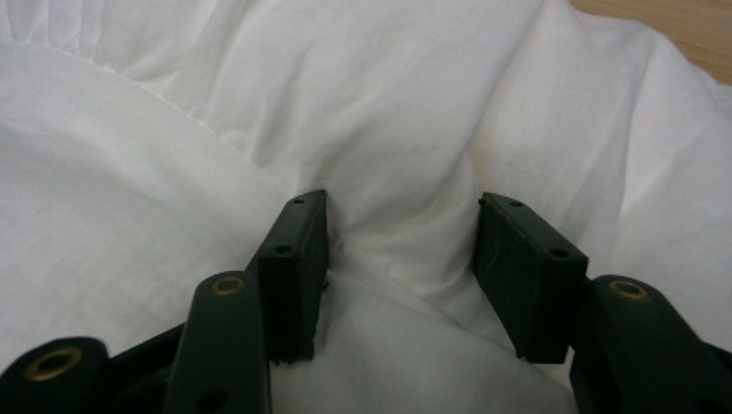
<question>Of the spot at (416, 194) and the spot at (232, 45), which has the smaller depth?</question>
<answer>The spot at (416, 194).</answer>
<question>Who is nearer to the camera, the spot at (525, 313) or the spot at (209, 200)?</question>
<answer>The spot at (525, 313).</answer>
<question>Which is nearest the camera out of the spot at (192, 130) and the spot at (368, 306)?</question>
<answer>The spot at (368, 306).</answer>
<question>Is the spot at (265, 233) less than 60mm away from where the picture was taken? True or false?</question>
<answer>False.</answer>
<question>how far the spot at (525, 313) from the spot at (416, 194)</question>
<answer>Approximately 44mm.</answer>
